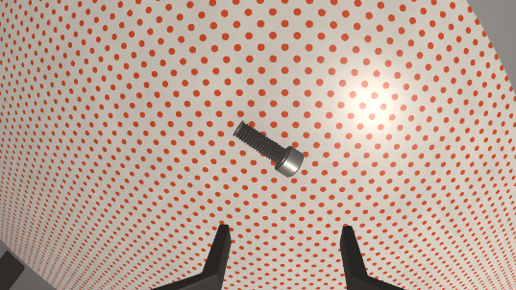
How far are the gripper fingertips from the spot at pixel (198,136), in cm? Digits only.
15.4
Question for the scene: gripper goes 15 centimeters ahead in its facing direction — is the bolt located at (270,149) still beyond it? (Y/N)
N
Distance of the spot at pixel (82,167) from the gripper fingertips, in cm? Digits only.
27.5
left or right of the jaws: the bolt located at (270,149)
left
